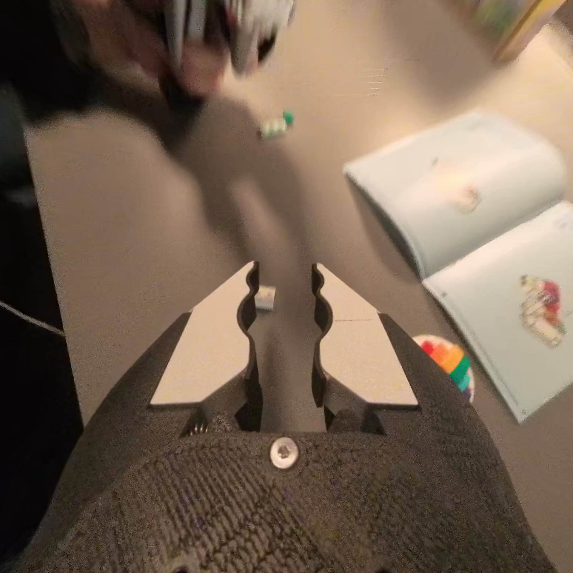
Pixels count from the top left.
Query: From the camera, how far is the spot at pixel <39, 183>? Round it.
Result: Approximately 20 cm
Query: how far away is the spot at pixel <130, 258> from the spot at pixel <332, 204>
Round it.
Result: Approximately 17 cm
Query: in the picture how much farther away the spot at pixel <566, 284> is than the spot at pixel <365, 335>
Round it.
Result: Approximately 12 cm
